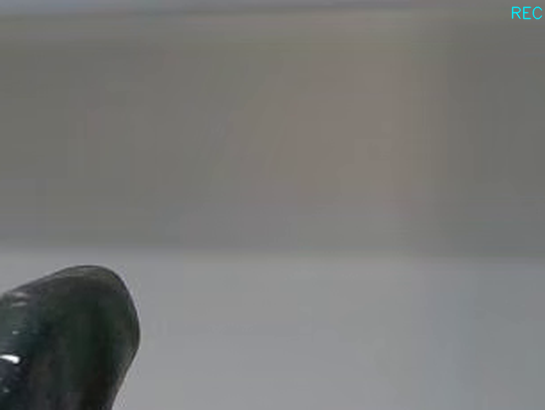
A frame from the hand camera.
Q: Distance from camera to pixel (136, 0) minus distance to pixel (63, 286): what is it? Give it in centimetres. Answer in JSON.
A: {"estimate_cm": 4.9}
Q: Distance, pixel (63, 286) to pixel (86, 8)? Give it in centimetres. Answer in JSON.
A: {"estimate_cm": 7.0}
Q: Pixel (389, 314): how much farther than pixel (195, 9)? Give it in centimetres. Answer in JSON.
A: {"estimate_cm": 11.0}
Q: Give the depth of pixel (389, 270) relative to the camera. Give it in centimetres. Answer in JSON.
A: {"estimate_cm": 23.3}
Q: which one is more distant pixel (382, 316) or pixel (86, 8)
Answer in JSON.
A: {"estimate": "pixel (382, 316)"}
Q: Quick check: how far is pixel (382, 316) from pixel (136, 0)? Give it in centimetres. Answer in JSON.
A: {"estimate_cm": 14.7}
